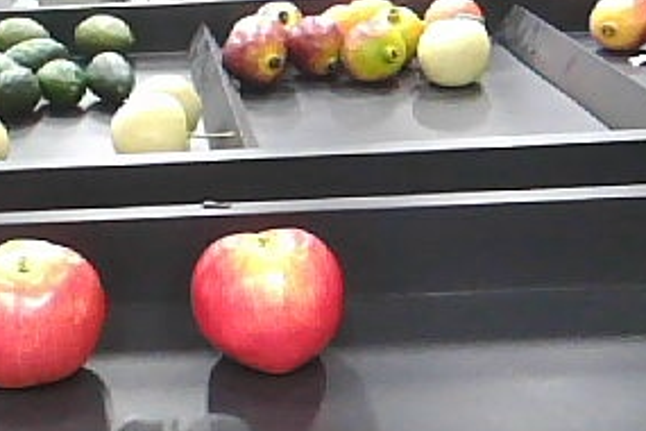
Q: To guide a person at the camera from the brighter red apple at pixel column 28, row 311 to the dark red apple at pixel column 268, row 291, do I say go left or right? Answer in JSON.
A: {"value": "right"}
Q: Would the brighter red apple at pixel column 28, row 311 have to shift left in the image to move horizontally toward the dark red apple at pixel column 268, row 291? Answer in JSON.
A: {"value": "no"}
